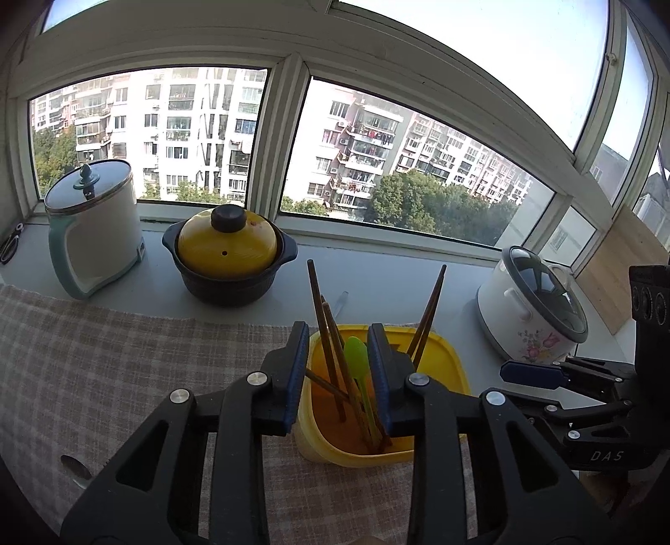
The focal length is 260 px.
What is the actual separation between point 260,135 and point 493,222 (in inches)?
26.47

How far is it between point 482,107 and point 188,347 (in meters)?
0.615

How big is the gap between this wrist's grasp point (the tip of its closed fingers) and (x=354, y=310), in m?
0.288

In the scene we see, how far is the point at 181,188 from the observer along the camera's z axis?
43.6 cm

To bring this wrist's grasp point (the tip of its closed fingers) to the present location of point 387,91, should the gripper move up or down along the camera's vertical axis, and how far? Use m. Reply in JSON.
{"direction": "up", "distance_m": 0.323}

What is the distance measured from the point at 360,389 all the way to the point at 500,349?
356 millimetres

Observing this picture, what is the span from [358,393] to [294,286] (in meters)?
0.245

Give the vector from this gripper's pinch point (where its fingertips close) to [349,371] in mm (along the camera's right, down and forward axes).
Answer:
(10, 48, 57)

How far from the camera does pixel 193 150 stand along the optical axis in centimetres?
39.4

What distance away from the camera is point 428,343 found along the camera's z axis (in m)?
0.230

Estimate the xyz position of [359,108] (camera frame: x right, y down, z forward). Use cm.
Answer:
(4.1, -28.0, 40.3)

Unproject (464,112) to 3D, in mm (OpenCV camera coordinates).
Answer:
(234, -278, 370)

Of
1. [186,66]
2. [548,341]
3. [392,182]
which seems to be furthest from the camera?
[392,182]

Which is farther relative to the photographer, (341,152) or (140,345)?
(341,152)

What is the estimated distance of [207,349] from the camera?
28.7 cm

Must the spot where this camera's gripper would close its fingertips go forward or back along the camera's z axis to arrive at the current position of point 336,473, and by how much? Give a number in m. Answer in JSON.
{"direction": "forward", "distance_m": 0.085}

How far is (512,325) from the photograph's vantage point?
37.1 cm

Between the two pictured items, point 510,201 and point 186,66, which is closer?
point 186,66

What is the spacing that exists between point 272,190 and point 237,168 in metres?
0.087

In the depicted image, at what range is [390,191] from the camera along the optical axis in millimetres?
541

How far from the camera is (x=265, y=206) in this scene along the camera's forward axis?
0.449m

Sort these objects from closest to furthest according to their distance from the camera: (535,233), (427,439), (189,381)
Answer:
1. (427,439)
2. (189,381)
3. (535,233)

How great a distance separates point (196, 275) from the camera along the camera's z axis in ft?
0.917

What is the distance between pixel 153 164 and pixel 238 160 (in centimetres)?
18.1

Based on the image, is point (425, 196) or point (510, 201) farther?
point (510, 201)

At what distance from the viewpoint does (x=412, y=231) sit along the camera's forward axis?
633 millimetres

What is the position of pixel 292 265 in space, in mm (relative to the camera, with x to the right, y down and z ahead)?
(-79, 1, 456)
